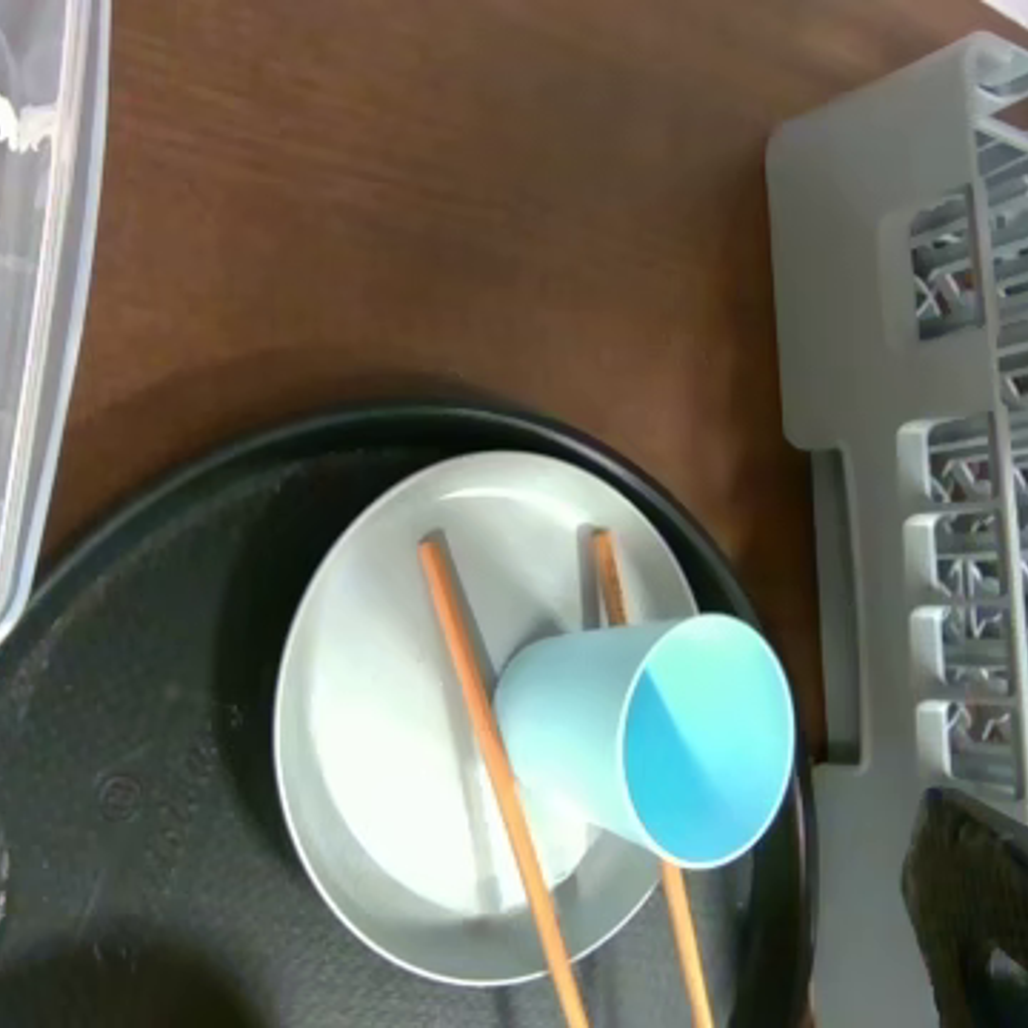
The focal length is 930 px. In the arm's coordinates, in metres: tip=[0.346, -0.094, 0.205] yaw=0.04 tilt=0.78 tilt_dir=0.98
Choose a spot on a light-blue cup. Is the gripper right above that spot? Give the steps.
Light-blue cup: pixel (681, 766)
Going straight down, the gripper lands at: (99, 711)
Error right in the image ≈ 0.181 m
Error up in the image ≈ -0.018 m
Image right, in the arm's axes = (cos(yaw), sin(yaw)) = (cos(0.04), sin(0.04)) = (0.999, 0.040)
Image up, in the arm's axes = (-sin(yaw), cos(yaw)) = (-0.040, 0.999)
Move = error right × image right + error up × image up = 0.181 × (0.999, 0.040) + (-0.018) × (-0.040, 0.999) = (0.182, -0.011) m
Goal = tip + move = (0.346, -0.094) + (0.182, -0.011) = (0.528, -0.105) m
Length of the move = √(0.182² + (-0.011)²) = 0.182 m
Lined up (within 0.02 m)? 0.182 ≥ 0.02, so no
